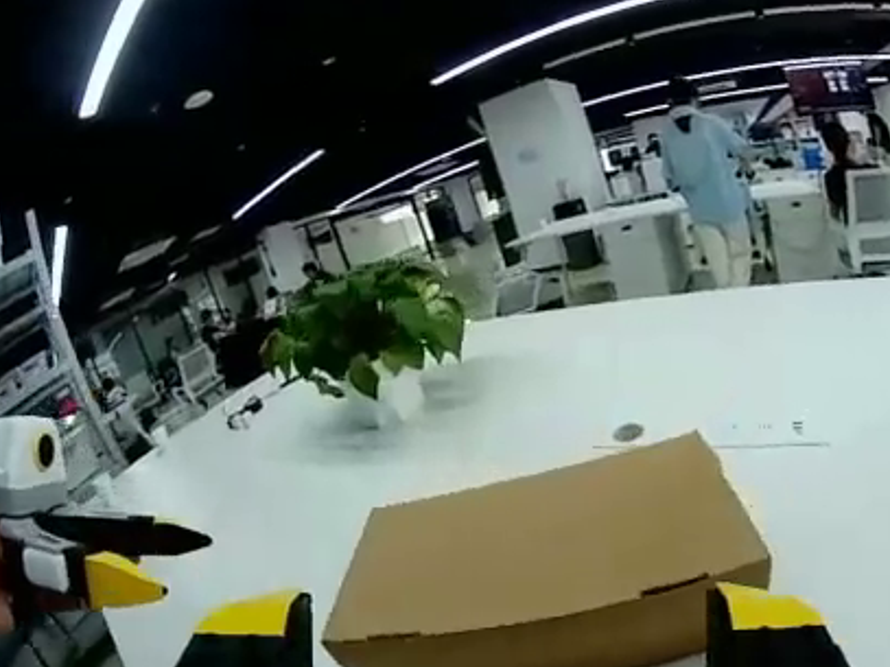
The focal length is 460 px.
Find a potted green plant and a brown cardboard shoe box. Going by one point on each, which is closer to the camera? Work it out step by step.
Potted green plant: pixel (357, 335), depth ~ 70.7 cm
Brown cardboard shoe box: pixel (560, 576), depth ~ 26.7 cm
Compare the depths: 26.7 < 70.7
Closer: brown cardboard shoe box
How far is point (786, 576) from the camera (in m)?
0.29
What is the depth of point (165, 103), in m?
2.14
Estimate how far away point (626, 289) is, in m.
3.22
